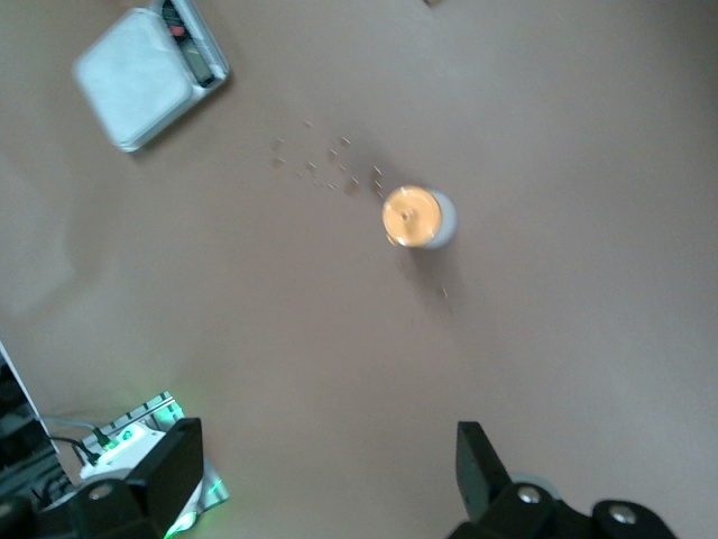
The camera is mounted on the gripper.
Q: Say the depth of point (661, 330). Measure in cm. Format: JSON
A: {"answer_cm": 50.3}
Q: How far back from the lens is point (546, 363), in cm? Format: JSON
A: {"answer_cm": 53.8}
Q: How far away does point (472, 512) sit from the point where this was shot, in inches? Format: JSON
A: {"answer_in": 5.0}
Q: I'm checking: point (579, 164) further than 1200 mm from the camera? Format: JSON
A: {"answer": false}
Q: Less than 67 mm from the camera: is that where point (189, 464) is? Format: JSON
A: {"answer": false}
